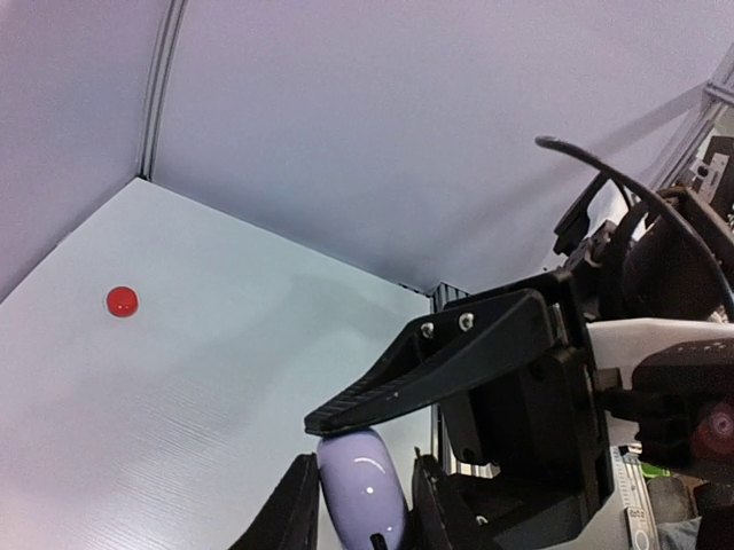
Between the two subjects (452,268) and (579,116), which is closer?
(579,116)

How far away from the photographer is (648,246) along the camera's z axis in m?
0.15

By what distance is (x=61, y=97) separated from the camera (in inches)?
15.91

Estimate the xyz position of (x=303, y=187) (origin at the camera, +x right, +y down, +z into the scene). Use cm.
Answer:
(-12.5, -17.0, 78.3)

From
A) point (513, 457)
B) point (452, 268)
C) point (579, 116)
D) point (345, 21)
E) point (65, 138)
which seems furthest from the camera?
point (452, 268)

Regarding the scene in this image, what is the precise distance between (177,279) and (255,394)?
0.787 feet

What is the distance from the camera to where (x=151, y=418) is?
422 mm

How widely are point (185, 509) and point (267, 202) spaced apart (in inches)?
24.30

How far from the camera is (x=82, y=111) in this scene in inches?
18.45

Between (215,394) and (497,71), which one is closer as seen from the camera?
(215,394)

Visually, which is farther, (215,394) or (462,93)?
(462,93)

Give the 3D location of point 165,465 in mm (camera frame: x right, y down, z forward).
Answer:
(-238, 234, 388)

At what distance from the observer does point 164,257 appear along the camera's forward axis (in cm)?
61.9

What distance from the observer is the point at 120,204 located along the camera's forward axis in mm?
660

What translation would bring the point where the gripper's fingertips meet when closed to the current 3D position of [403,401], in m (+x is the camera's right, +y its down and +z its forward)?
(0.010, -0.016, 0.012)

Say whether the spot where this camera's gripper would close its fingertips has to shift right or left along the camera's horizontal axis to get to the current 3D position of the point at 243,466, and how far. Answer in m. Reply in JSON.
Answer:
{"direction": "left", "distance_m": 0.151}

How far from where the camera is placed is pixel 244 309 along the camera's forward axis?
0.62 metres

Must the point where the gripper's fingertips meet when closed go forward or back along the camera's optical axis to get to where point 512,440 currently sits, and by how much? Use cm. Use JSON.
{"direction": "forward", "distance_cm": 4.4}

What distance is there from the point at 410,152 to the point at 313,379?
445 millimetres

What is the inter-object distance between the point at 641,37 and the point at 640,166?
0.896 feet

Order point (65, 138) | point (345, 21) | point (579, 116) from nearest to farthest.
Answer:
point (65, 138)
point (345, 21)
point (579, 116)

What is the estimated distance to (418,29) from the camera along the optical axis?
57.6cm

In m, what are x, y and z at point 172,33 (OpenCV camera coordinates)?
(-0.365, -0.452, 0.590)

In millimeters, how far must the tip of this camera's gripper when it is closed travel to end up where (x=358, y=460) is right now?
4

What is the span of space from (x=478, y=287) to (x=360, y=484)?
85.2 cm

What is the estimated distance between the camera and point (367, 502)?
8.6 cm

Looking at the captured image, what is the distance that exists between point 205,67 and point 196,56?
30 mm
